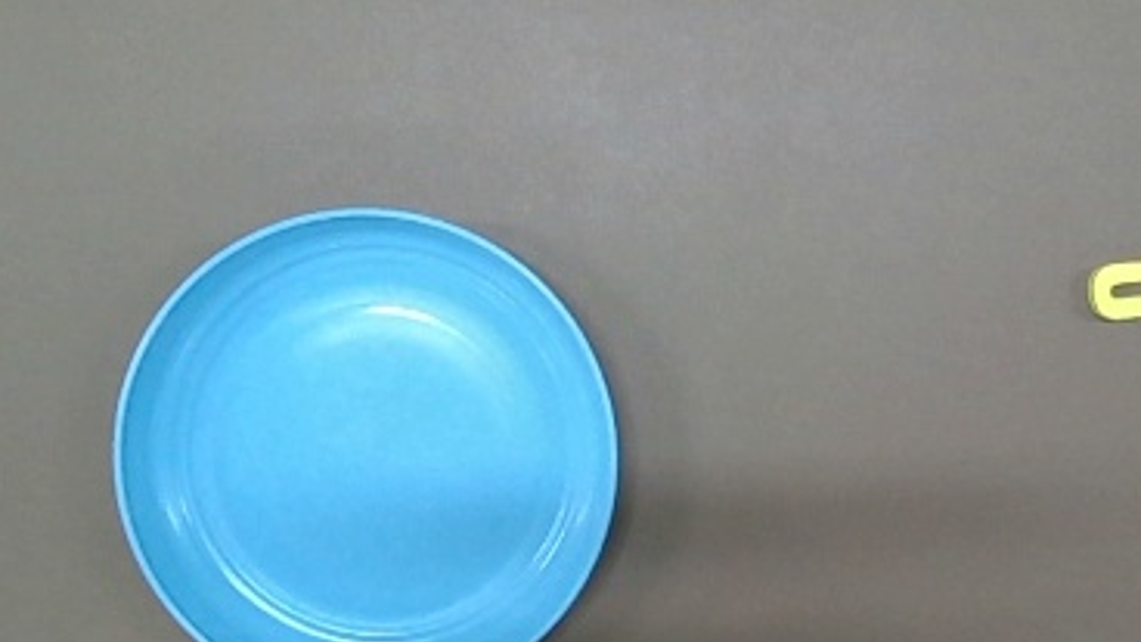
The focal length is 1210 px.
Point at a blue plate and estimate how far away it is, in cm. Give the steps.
Location: (367, 451)
Edges: (116, 457), (615, 457)
Apparent size = 615 - 116 = 499 px
Real size ~ 19.7 cm
Distance = focal length * real size / apparent size = 1210 * 19.7 / 499 = 47.8 cm
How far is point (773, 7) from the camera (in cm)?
49.4
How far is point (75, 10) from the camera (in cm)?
48.7
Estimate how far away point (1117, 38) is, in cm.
49.7
